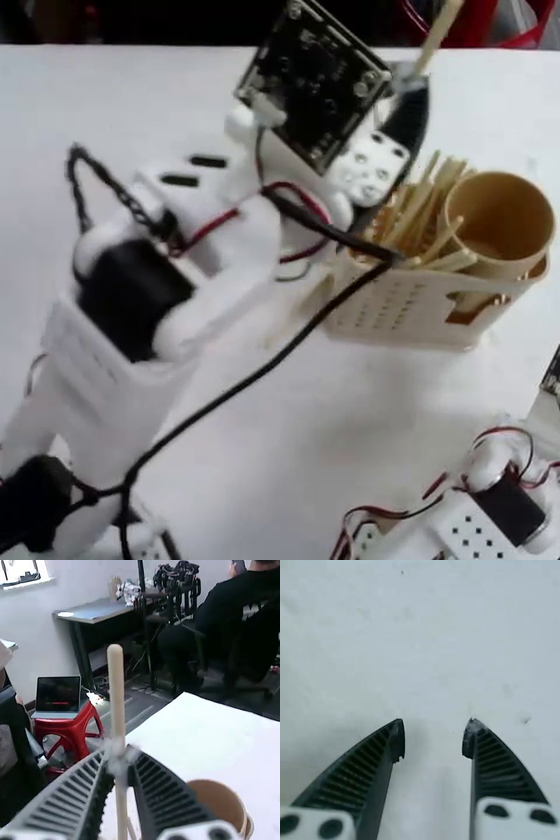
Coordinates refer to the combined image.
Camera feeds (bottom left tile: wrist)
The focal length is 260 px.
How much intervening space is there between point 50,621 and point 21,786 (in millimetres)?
1788

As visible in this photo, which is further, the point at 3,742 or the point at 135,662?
the point at 135,662

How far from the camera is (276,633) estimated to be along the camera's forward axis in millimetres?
1591

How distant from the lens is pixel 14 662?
2.119 metres

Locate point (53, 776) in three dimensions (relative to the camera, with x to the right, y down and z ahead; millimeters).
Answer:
(-495, 438, 1493)

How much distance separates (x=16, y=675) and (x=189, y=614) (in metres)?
1.528

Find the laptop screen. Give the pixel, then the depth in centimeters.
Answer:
(57, 693), 142.5 centimeters

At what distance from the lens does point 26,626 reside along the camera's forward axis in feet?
6.936

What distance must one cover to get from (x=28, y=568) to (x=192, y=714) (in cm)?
204.6

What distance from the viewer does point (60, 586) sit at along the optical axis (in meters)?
2.210

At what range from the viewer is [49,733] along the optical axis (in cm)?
139.9

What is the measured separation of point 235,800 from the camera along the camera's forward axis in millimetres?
263

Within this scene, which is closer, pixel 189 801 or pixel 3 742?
pixel 189 801

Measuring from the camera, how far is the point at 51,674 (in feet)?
7.693

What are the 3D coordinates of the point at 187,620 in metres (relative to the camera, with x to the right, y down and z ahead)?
(0.368, -0.622, 2.061)

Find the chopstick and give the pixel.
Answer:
[116, 693]

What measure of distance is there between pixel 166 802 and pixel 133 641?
262.9cm

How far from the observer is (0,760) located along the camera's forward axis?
0.661 m

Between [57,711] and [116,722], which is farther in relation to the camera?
[57,711]
